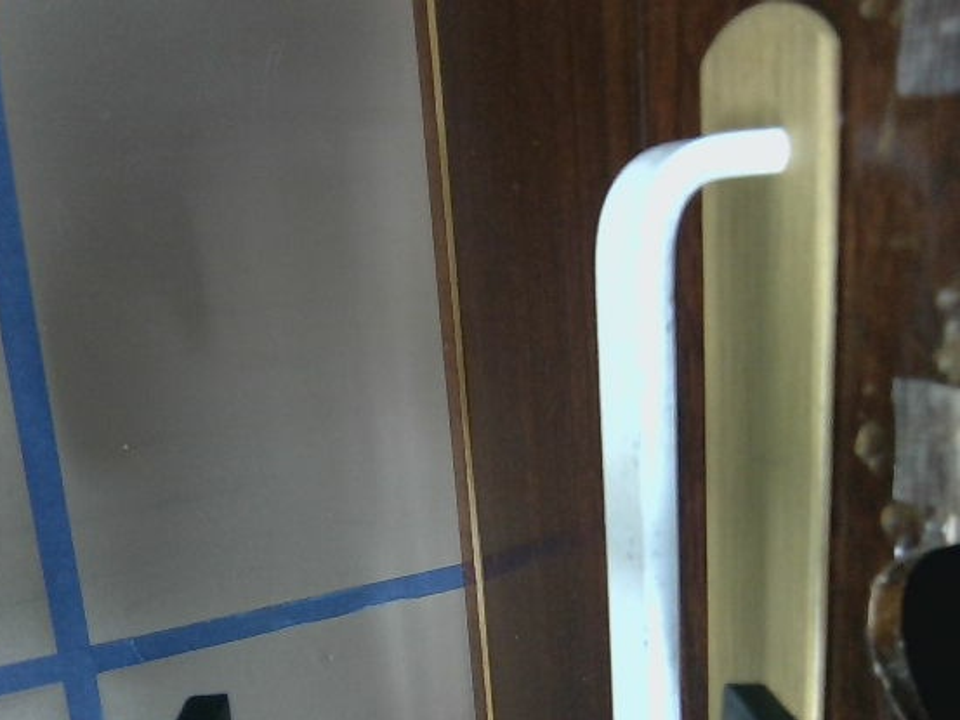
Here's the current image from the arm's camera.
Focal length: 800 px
Give a pixel on a silver bar handle, and its distance along the optical axis in mm.
Answer:
(634, 521), 146 millimeters
